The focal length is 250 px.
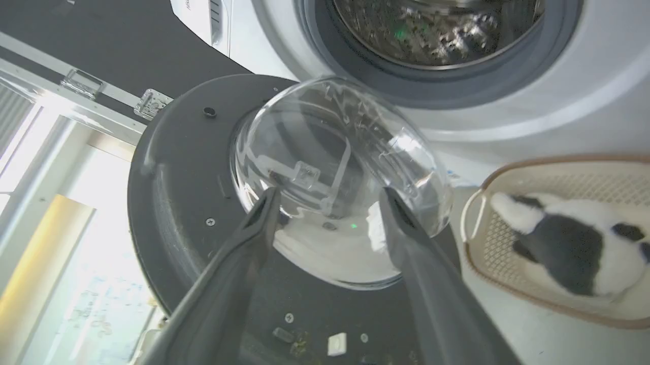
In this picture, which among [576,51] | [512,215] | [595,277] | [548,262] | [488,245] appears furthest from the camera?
[488,245]

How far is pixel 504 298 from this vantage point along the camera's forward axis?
521 mm

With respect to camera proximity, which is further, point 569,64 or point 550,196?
point 550,196

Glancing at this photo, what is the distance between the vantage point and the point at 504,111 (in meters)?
0.382

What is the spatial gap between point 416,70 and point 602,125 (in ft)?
0.965

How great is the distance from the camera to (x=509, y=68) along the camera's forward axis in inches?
12.88

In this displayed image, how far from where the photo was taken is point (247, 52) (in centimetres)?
48.6

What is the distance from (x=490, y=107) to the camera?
39.0 centimetres

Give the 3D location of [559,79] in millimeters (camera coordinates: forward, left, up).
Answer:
(294, -291, 124)

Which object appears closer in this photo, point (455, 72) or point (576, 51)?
point (576, 51)

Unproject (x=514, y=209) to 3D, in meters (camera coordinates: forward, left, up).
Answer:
(0.462, -0.361, -0.056)

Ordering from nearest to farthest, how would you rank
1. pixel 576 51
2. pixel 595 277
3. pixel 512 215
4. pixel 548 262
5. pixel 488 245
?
pixel 576 51 < pixel 595 277 < pixel 548 262 < pixel 512 215 < pixel 488 245

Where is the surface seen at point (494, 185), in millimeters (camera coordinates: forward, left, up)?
(510, -354, -13)

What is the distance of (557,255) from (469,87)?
1.002 ft

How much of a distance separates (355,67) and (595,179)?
1.446ft

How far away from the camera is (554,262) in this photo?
386mm

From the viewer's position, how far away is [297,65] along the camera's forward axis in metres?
0.487

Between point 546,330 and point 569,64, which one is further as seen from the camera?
point 546,330

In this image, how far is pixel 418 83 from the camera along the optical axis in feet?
1.556

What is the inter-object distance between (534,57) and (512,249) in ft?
1.338

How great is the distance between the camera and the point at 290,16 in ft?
1.283

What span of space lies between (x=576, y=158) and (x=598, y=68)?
0.182 meters

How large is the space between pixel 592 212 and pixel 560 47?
27.9 cm
